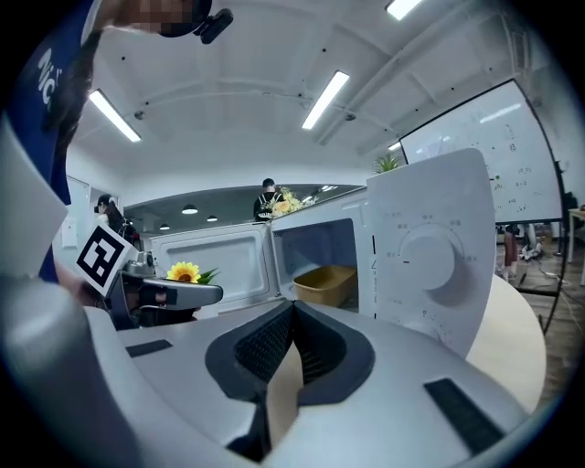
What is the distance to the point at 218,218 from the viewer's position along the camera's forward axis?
136.12 inches

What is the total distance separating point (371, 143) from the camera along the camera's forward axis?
360.9 cm

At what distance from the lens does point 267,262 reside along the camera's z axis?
0.407 m

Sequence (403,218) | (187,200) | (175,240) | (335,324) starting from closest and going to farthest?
1. (335,324)
2. (403,218)
3. (175,240)
4. (187,200)

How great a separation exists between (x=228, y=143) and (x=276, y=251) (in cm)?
330.0

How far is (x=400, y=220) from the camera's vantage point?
93mm

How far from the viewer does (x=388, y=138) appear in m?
3.234

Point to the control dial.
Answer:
(428, 258)

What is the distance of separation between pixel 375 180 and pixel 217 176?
3.313 metres

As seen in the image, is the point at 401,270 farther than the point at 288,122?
No

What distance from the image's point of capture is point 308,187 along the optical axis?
3.717 m

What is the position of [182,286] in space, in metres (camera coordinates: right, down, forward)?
(-0.129, 0.061, 0.129)

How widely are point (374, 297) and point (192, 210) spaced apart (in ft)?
13.616

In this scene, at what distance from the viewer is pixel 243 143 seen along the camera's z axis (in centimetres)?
270.3

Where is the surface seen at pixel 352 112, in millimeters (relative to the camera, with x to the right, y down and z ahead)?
(1150, -2391, 2096)

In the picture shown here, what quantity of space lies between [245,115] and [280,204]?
319.0cm

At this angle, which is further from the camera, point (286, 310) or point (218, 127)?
point (218, 127)

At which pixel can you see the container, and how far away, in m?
(324,283), 0.376 m

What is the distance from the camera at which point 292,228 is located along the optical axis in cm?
31.1
